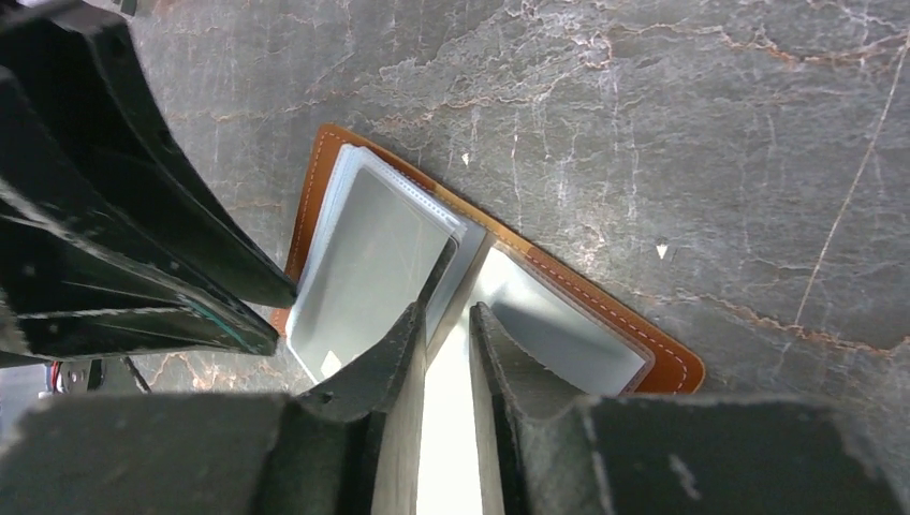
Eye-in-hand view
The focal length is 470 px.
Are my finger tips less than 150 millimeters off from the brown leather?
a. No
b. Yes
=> b
